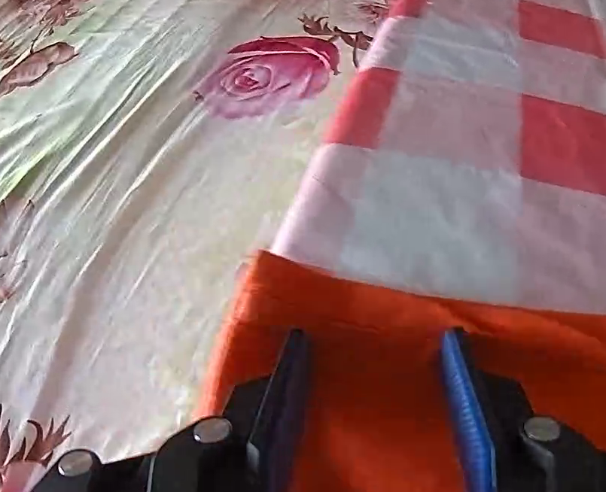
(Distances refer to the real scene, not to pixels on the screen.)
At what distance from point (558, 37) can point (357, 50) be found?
24.2 centimetres

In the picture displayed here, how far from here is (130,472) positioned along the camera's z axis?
0.078 metres

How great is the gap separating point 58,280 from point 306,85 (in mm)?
264

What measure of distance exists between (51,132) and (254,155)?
219 mm

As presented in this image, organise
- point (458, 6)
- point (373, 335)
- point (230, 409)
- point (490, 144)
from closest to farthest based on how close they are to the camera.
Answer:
1. point (230, 409)
2. point (373, 335)
3. point (490, 144)
4. point (458, 6)

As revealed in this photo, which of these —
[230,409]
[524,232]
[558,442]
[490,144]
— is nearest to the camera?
[558,442]

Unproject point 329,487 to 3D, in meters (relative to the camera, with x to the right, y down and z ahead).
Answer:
(0.005, 0.060, 0.104)

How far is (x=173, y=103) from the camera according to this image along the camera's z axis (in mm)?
398

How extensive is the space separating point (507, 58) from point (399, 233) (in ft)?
0.415

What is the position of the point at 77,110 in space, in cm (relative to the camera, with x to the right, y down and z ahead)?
(-23.0, -13.1, 41.2)

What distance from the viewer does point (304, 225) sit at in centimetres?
15.9

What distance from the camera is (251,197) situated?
0.332 metres

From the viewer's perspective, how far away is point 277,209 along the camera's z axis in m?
0.324

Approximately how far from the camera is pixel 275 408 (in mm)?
87

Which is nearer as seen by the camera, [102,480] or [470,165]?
[102,480]

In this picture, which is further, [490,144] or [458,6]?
[458,6]

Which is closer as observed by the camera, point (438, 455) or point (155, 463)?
point (155, 463)

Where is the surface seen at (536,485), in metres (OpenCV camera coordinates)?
(0.037, 0.040, 0.062)

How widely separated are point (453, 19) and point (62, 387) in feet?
1.074

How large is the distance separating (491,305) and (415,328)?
2.4 centimetres

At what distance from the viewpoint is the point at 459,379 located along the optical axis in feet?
0.303

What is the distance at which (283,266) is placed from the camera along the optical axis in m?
0.135

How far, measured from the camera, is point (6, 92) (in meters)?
0.463
